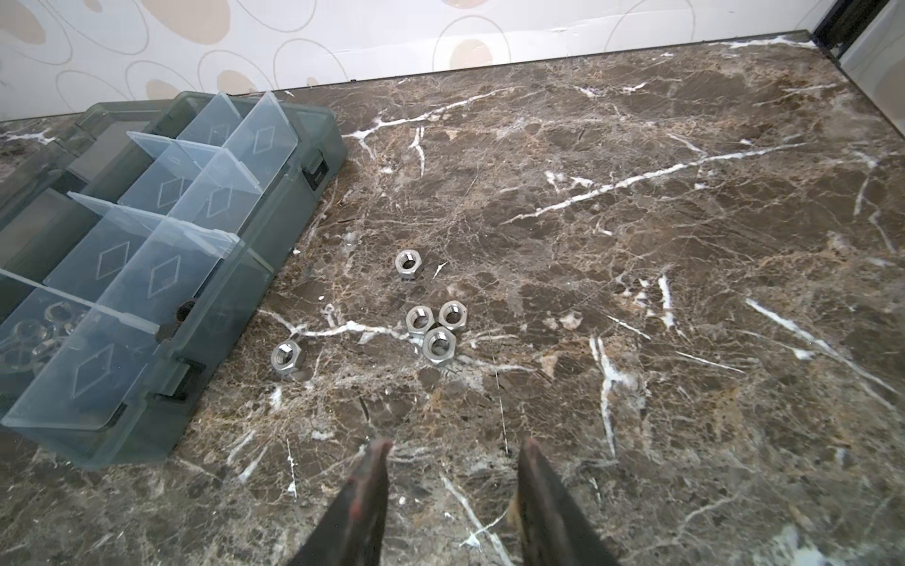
In the camera's frame, what displacement brings the silver nut seen at <438, 348> to where the frosted divider seen at <215, 122> is? Give left/right, up/down and forward/back. (in cm)
left by 23.2 / up by 19.7 / forward by 8.7
Should the gripper move to the right or to the left in order to line up with the hex nut seen at <419, 319>?
left
Moving forward 11 centimeters, would the gripper's fingertips stop short of the hex nut seen at <419, 319>? Answer yes or no.
Yes
Tell me whether the hex nut seen at <419, 319> needs to go down or up in the image to reach the frosted divider seen at <215, 122>.
up
